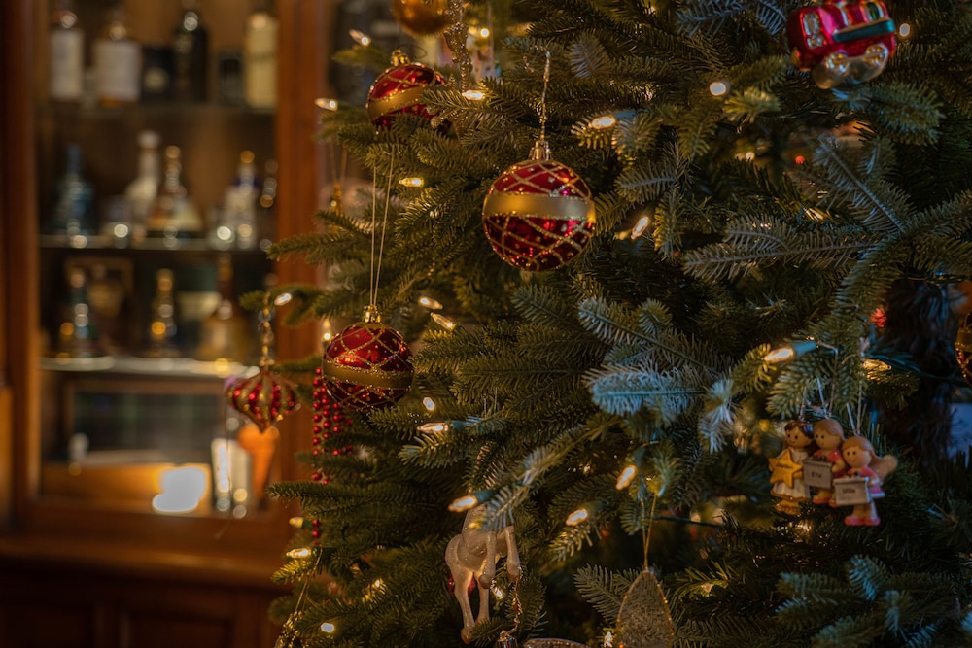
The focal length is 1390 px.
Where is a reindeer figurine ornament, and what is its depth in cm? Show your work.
Location: (478, 563)
Opposite edges: (466, 642), (484, 506)
Size in pixels = sqrt((484 - 466)**2 + (642 - 506)**2) = 137 px
True size ~ 9.0 cm
Distance = focal length * true size / size in pixels = 1390 * 9.0 / 137 = 91.3 cm
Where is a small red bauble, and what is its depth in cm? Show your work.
Location: (538, 213)
Opposite edges: (533, 269), (545, 143)
Size in pixels = sqrt((545 - 533)**2 + (269 - 143)**2) = 127 px
True size ~ 7.8 cm
Distance = focal length * true size / size in pixels = 1390 * 7.8 / 127 = 85.4 cm
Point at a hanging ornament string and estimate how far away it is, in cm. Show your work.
Location: (374, 231)
Opposite edges: (370, 311), (392, 150)
Size in pixels = sqrt((392 - 370)**2 + (311 - 150)**2) = 162 px
True size ~ 12.3 cm
Distance = focal length * true size / size in pixels = 1390 * 12.3 / 162 = 105.5 cm
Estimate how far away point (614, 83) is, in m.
0.89
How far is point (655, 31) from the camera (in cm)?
89.9
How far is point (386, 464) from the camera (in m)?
1.04
